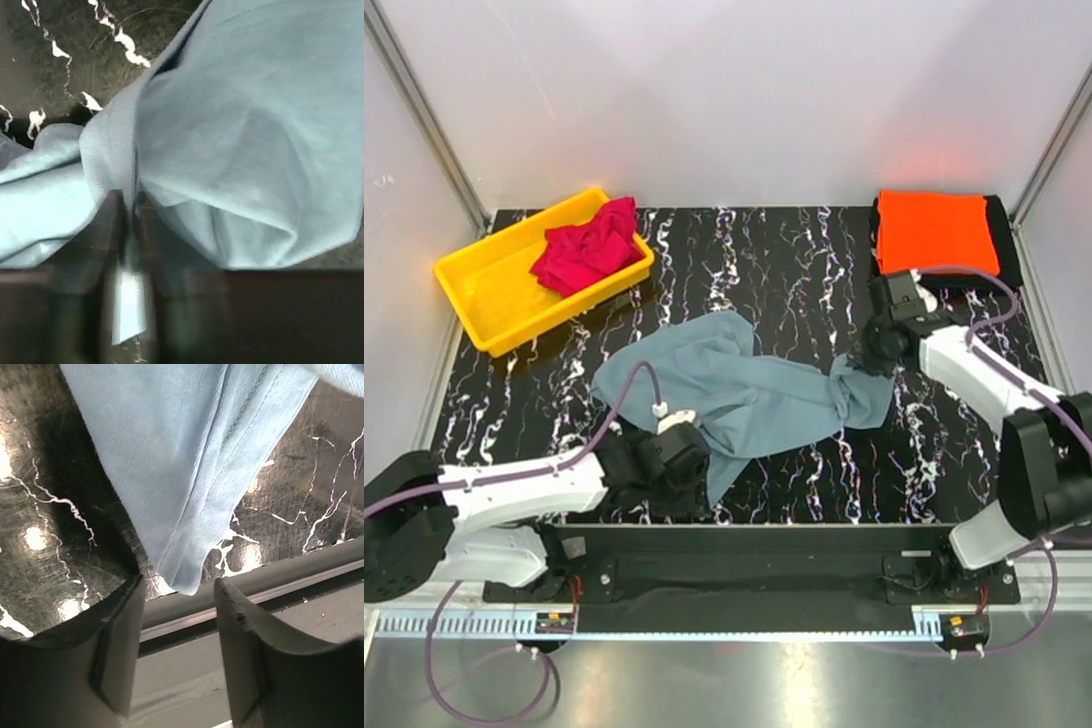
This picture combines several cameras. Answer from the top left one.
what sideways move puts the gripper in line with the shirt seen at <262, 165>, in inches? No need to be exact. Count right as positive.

2

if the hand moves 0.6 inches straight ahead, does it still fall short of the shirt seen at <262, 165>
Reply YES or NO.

YES

